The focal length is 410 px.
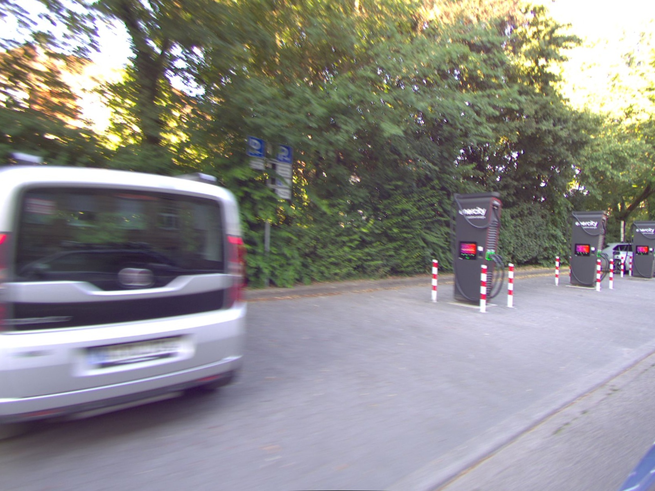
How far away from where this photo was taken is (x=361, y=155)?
1193cm

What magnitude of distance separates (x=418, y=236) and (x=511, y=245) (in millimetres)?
5919

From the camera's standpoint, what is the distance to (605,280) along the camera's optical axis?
1422cm

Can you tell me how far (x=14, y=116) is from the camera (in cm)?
669

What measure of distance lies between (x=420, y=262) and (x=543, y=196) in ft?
30.2

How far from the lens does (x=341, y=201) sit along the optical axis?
1064 centimetres

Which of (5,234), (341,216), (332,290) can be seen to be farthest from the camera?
(341,216)

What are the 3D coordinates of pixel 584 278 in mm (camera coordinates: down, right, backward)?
(993, 8161, -12592)

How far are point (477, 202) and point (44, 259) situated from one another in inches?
308

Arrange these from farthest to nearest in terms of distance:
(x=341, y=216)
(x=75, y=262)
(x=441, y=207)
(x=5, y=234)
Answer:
(x=441, y=207) > (x=341, y=216) > (x=75, y=262) > (x=5, y=234)

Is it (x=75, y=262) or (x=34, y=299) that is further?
(x=75, y=262)

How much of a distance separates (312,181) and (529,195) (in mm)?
12014

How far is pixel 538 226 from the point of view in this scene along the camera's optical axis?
1774cm

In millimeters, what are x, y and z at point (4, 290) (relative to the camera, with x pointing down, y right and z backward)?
(256, -1903, -2472)

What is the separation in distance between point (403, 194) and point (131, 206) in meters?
10.0

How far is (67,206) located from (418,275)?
10808 millimetres

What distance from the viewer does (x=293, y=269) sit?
9.78 meters

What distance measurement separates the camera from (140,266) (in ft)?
9.18

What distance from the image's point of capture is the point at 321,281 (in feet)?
34.3

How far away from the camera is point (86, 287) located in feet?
8.76

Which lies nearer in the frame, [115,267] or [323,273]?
[115,267]

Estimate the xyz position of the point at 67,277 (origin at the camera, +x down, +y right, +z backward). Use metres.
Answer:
(0.19, -1.63, -2.62)
